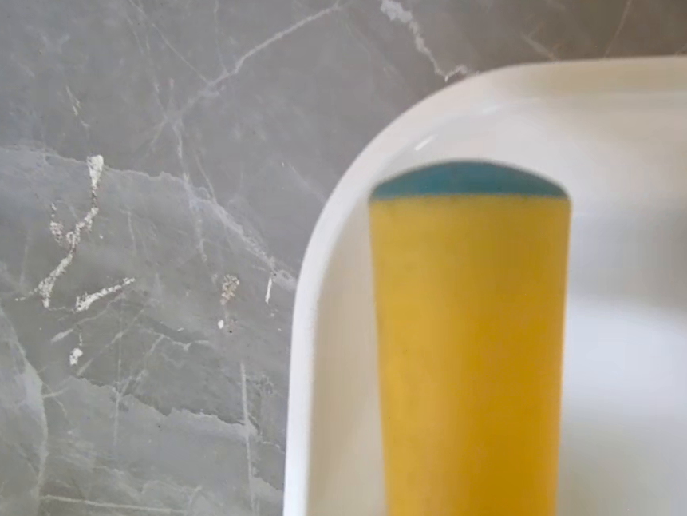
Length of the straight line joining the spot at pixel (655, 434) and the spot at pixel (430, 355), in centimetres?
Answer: Looks like 11.6 cm.
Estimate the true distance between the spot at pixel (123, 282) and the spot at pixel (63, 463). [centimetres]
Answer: I'd say 7.7 cm.
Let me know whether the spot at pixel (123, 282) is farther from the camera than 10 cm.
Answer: Yes
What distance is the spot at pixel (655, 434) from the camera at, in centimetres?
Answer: Estimated at 13.8 cm.
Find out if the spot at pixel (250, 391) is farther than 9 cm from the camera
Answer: Yes
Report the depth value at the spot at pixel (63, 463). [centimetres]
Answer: 24.1 cm, roughly.
